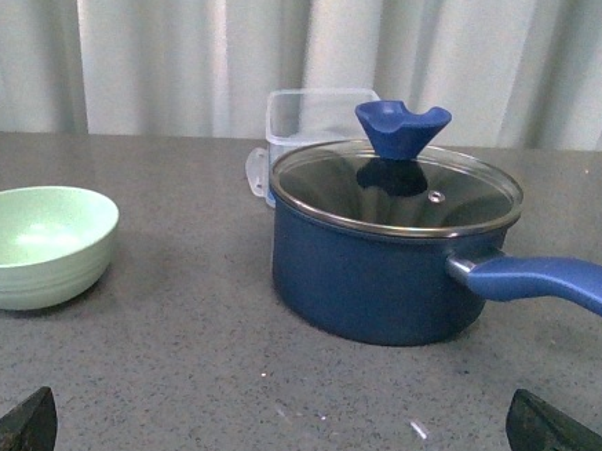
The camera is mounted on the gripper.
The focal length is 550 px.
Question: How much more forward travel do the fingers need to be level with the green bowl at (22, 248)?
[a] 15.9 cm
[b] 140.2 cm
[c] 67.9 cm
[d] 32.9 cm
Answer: [d] 32.9 cm

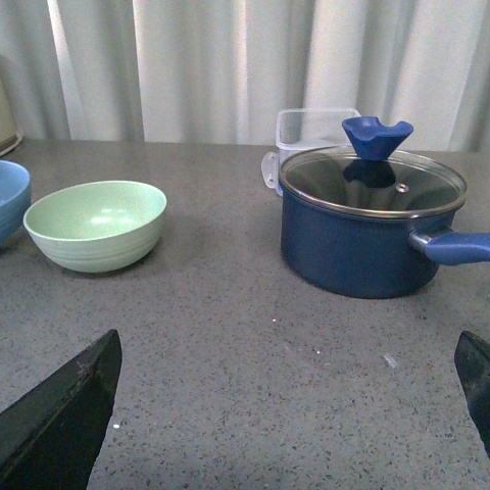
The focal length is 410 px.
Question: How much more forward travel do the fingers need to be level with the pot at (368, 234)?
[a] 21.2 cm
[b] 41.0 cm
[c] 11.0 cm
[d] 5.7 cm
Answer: [a] 21.2 cm

